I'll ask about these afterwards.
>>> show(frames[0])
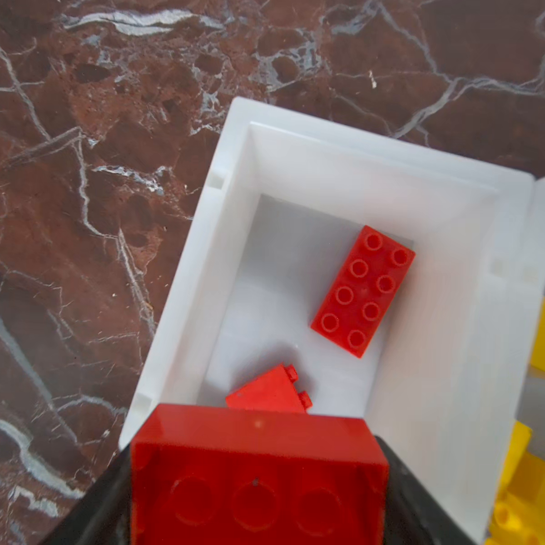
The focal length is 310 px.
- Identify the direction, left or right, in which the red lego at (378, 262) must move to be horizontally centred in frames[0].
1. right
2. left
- 2
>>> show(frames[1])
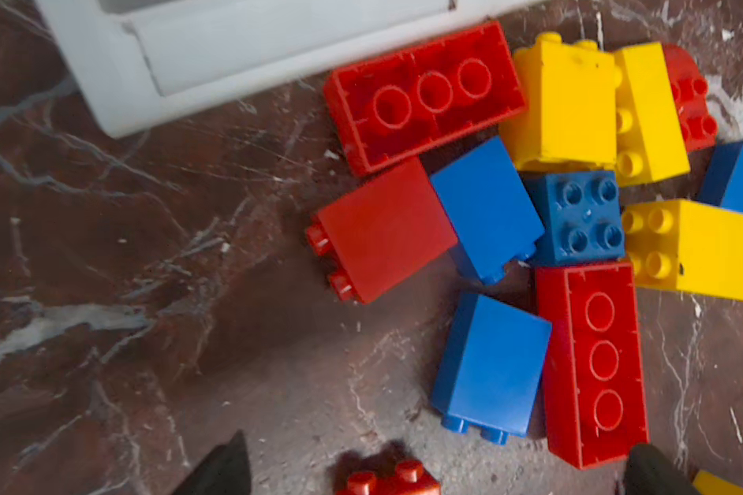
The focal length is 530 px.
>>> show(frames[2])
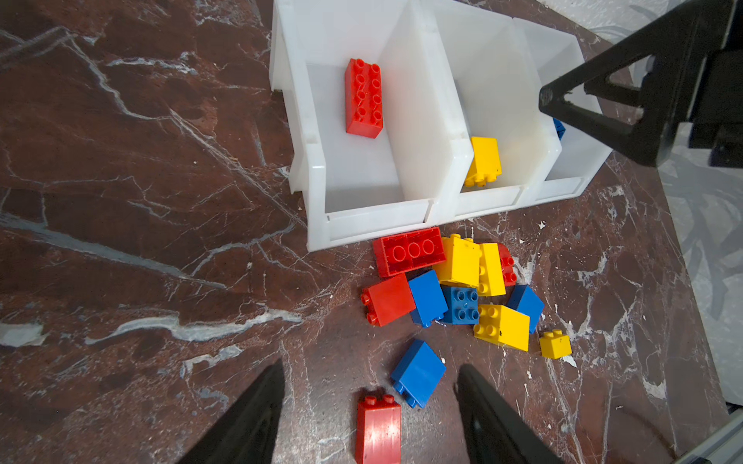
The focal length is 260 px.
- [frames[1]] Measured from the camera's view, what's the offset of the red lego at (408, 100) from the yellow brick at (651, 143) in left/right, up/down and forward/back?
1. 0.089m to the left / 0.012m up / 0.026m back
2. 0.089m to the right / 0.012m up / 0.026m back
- 1
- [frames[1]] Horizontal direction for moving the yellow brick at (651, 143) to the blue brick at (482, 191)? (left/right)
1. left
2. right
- 1
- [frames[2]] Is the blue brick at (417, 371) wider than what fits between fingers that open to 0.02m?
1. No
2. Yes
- 2
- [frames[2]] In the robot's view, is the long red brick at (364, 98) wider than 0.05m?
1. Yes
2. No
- 2
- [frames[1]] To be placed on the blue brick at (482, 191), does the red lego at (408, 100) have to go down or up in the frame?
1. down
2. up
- 1
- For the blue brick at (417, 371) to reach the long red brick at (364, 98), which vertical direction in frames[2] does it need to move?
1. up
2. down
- 1
